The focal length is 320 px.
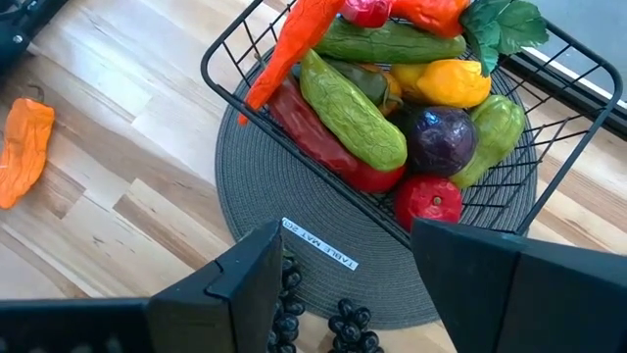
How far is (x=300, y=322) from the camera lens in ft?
1.132

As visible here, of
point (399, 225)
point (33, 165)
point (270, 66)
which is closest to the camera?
point (270, 66)

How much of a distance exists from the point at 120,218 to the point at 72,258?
0.068 m

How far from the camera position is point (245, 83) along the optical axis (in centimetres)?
39.1

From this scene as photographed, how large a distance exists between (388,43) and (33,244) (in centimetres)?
44.6

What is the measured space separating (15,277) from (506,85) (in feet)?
2.013

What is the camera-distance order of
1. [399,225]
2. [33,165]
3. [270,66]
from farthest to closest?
[33,165]
[399,225]
[270,66]

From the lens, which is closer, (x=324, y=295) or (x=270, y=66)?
(x=270, y=66)

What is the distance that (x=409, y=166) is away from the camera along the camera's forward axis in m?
0.321

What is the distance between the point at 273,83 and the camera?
0.909 feet

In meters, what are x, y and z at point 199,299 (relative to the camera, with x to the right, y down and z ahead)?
(-0.021, 0.021, 0.054)

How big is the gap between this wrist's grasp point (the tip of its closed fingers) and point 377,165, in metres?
0.167

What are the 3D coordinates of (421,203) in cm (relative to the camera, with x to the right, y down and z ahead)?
(9.7, 2.4, 30.3)

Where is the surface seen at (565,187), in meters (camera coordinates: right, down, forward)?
(0.290, 0.012, 0.371)

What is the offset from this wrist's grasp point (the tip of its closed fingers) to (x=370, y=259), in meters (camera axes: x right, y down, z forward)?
(0.046, 0.073, 0.246)

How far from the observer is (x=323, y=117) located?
276mm

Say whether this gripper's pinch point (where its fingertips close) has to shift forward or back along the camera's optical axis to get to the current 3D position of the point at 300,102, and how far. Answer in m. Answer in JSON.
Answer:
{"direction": "forward", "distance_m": 0.176}

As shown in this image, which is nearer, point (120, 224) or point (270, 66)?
point (270, 66)

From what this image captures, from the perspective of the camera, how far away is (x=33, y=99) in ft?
1.180

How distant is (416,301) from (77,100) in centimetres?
46.8

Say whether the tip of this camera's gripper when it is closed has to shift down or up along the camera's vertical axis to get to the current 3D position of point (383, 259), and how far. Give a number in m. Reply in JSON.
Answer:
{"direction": "down", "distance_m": 0.073}

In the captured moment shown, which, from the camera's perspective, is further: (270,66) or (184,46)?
(184,46)

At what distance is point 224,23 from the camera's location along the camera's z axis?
15.98 inches

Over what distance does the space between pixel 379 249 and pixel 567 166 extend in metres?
0.191

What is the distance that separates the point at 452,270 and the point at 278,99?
23.9cm

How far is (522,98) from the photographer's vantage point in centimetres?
38.5

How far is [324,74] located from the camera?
27.3cm
